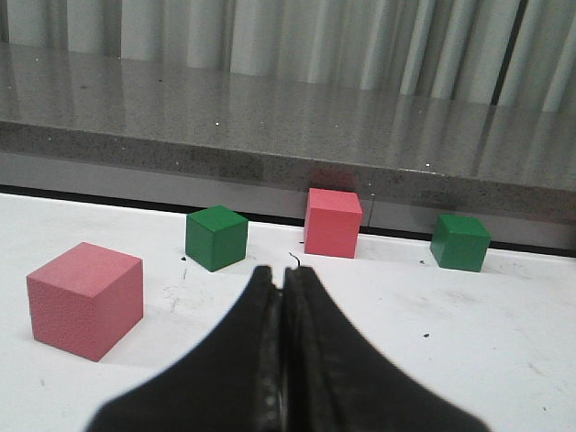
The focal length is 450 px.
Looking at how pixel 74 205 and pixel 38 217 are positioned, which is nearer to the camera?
pixel 38 217

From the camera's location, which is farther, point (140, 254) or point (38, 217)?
point (38, 217)

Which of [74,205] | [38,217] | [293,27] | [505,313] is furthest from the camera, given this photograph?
[293,27]

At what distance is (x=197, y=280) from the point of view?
1.495ft

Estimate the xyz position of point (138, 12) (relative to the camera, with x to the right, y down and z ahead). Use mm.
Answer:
(-358, -489, 1069)

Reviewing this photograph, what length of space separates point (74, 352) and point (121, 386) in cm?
5.0

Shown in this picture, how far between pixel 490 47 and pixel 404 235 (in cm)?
73.1

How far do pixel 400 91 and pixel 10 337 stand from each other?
102.4 cm

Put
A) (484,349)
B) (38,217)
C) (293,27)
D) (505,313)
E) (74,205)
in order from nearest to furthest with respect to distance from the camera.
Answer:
(484,349)
(505,313)
(38,217)
(74,205)
(293,27)

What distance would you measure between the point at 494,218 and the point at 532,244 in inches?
2.70

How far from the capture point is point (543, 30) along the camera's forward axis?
1.077 m

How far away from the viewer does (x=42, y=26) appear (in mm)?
1103

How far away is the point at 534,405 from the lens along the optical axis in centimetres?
35.7

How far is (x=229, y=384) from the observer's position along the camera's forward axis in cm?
6.4

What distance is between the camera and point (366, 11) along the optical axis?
106.3 centimetres

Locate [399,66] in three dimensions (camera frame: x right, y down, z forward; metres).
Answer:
(0.283, -0.380, 1.132)

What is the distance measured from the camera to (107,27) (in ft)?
3.679

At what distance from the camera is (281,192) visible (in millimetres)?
576

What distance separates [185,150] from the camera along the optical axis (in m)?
0.553

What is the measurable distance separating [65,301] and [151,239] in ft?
0.628

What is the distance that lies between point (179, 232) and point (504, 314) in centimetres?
36.6

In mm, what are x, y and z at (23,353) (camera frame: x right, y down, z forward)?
(-197, 102, 343)

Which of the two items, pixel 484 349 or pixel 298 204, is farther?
pixel 298 204
